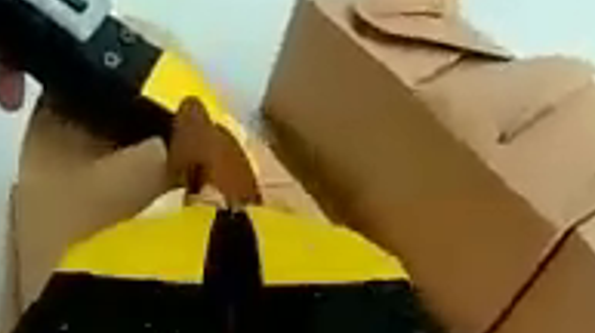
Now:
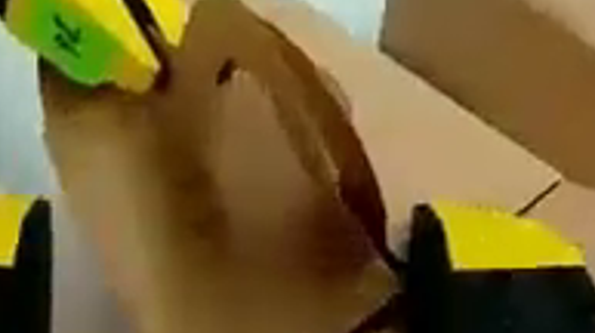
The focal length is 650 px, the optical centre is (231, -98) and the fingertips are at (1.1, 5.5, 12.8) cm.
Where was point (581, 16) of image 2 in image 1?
[477, 129]
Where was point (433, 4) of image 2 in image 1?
[323, 84]
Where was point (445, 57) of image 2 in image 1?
[330, 136]
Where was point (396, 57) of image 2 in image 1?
[278, 131]
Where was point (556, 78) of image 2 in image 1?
[440, 188]
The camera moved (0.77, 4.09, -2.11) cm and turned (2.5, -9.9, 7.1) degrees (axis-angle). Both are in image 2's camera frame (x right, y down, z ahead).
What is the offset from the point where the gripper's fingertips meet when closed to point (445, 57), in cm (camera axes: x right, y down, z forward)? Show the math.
Same point in image 1: (330, 136)
Lens distortion: large, but it mostly cancels out here
Corrected for the turn = (330, 136) rotated by (-2.5, 9.9, -7.1) degrees = (484, 158)
Parallax in y = 158 − 57 = 101 px
Pixels from centre = 158 − (-98) = 256 px
Depth = (focal length × move down − pixels from centre × move ahead) / parallax = (650 × 4.09 − 256 × (-2.11)) / 101 = (2658.5 − (-540.16)) / 101 = 3198.66 / 101 = 31.7 cm
Right of the camera ≈ 11.1 cm
Down from the camera ≈ 8.0 cm
From the fingertips = (right, down, depth) − fingertips = (11.1, 8.0, 31.7) − (1.1, 5.5, 12.8) = (10.0, 2.5, 18.9) cm
Between the fingers? no
